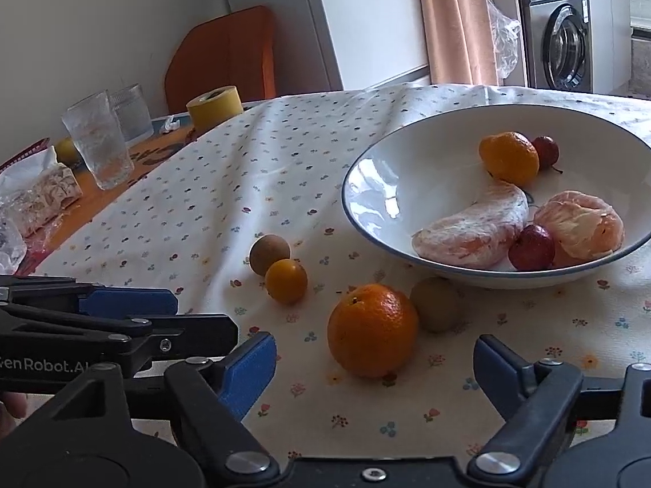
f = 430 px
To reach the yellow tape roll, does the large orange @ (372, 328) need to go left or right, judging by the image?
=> left
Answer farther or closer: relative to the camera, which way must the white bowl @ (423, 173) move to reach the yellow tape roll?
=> farther
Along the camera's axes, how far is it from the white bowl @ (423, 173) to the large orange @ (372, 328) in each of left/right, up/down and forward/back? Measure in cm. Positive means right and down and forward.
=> (-3.7, 8.5, -13.5)
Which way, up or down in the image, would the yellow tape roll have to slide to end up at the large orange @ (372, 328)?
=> down
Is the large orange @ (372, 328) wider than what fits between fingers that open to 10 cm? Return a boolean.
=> false
